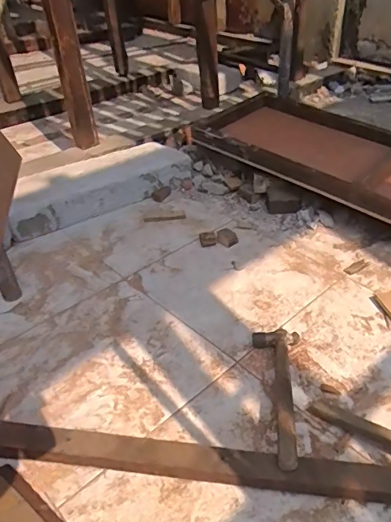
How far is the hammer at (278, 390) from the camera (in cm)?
82.2
